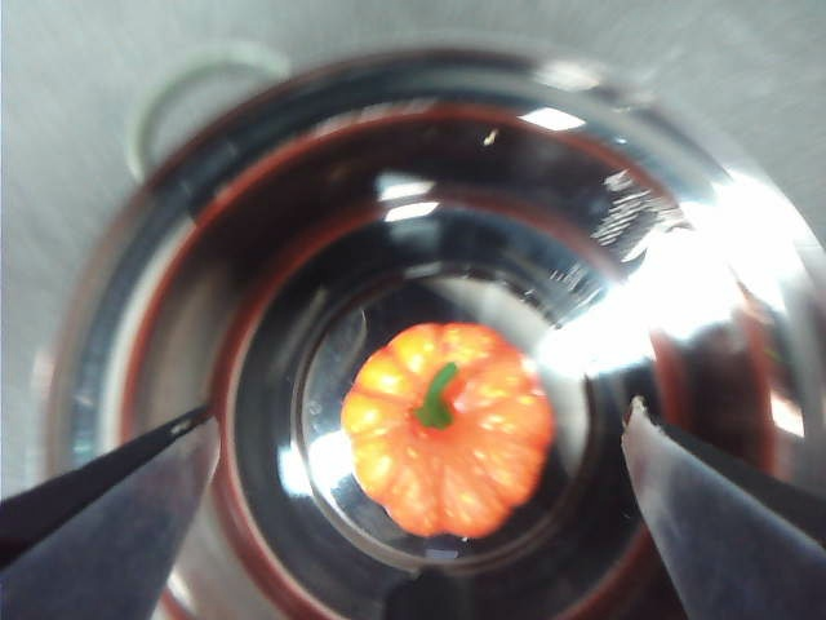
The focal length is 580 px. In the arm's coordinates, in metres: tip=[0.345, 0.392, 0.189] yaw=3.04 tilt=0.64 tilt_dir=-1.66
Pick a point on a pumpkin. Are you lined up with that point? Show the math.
Pumpkin: at (447, 429)
Where the gripper would land if lowered straight down: (422, 436)
Offset right in the image ≈ 0.009 m
Offset up in the image ≈ 0.003 m
Image right, in the arm's axes = (cos(yaw), sin(yaw)) = (cos(3.04), sin(3.04)) = (-0.995, 0.101)
Image up, in the arm's axes = (-sin(yaw), cos(yaw)) = (-0.101, -0.995)
Move = offset right * image right + offset up * image up = 0.009 * (-0.995, 0.101) + 0.003 * (-0.101, -0.995) = (-0.009, -0.002) m
New position = tip + move = (0.345, 0.392) + (-0.009, -0.002) = (0.336, 0.390) m
Distance to move = sqrt((-0.009)^2 + (-0.002)^2) = 0.009 m
Lined up (within 0.02 m)? 0.009 < 0.02, so yes
